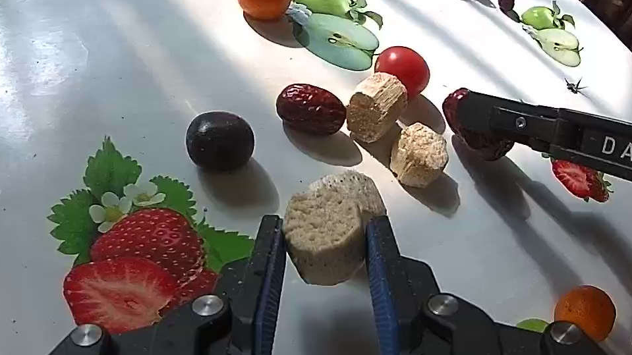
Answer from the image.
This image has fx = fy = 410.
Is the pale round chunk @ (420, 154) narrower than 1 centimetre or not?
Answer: nope
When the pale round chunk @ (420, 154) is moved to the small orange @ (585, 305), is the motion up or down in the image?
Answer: down
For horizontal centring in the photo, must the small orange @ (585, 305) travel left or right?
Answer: left
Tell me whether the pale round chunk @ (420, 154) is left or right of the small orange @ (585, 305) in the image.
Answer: left
